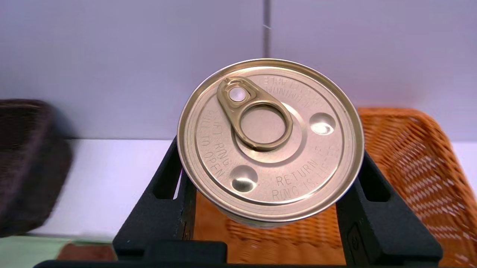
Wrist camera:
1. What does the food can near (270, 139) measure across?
6.9 cm.
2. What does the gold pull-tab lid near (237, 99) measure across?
2.0 cm.
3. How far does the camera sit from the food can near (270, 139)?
8.8 cm.
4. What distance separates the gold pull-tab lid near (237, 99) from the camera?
9.5 cm.
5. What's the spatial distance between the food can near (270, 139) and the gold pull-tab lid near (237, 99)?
2.1 cm.
